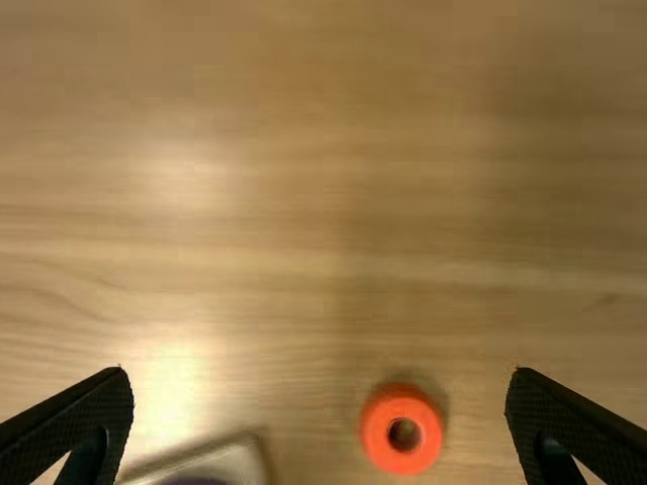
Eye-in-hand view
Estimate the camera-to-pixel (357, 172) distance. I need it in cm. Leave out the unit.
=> 22.7
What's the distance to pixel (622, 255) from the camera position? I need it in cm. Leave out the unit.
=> 21.7
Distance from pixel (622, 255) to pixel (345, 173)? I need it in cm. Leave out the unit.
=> 16.2
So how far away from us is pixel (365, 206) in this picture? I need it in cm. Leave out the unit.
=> 22.5
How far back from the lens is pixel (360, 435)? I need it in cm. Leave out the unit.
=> 20.6
